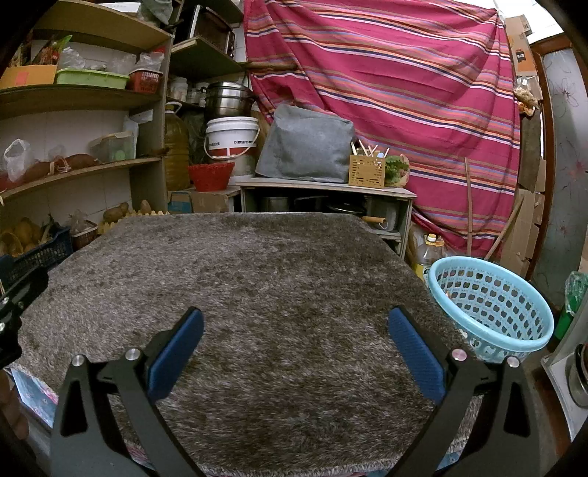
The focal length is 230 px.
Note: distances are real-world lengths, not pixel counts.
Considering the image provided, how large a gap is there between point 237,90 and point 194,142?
1.290 feet

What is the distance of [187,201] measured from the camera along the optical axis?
0.920 meters

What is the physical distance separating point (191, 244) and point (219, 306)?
0.737ft

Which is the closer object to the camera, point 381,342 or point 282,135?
point 381,342

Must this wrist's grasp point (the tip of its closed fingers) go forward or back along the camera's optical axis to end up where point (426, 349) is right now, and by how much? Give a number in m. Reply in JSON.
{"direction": "back", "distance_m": 0.059}

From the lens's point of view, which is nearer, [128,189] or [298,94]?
[128,189]

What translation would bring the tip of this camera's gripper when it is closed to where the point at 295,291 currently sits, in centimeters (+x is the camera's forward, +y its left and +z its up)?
(15.7, 0.0, -2.7)

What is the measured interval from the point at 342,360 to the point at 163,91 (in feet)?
3.809

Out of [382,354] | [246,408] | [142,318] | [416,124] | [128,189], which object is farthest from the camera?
[416,124]

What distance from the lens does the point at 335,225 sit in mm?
538

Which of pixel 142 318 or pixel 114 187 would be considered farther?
pixel 114 187

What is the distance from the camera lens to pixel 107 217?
740 millimetres

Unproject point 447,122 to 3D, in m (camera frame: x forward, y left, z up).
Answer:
(0.986, -0.912, 0.709)

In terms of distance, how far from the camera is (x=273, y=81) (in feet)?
3.678

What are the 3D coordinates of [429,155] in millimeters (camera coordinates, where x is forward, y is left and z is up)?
(1091, -788, 504)

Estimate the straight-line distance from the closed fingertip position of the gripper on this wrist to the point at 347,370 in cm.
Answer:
9.1

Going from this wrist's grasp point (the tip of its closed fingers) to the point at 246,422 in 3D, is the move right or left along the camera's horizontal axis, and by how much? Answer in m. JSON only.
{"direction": "left", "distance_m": 0.036}

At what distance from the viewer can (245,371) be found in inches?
6.46

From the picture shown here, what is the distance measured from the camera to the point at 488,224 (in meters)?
1.125

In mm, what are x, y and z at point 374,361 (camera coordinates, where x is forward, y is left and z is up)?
(172, -70, -107)

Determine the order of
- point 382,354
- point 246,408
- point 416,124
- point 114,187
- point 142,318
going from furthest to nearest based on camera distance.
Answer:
1. point 416,124
2. point 114,187
3. point 142,318
4. point 382,354
5. point 246,408

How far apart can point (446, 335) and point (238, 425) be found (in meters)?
0.212

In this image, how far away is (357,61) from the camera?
0.950 meters

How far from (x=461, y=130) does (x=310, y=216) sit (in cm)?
120.1

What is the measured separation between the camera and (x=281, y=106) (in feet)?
3.229

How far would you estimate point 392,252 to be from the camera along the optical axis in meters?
0.393

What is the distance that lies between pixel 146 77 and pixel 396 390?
1169 mm
